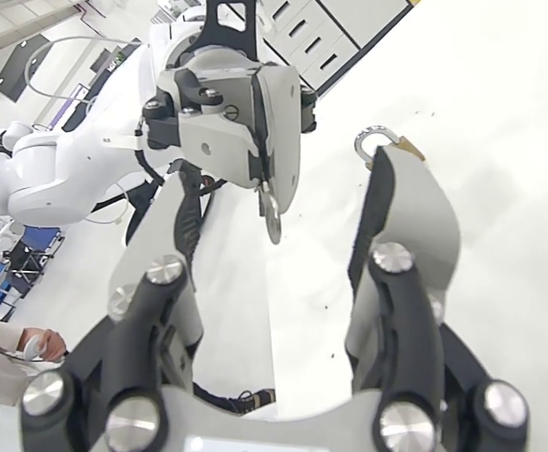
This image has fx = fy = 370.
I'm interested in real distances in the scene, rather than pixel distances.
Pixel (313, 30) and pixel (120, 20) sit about four hundred fifty-six centimetres from each other.
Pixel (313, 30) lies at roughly two hundred one centimetres from the camera.
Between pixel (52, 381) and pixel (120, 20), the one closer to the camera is pixel (52, 381).
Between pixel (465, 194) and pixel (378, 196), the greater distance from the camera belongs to pixel (465, 194).
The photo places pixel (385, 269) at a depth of eight centimetres.
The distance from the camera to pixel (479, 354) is twenty-three centimetres.
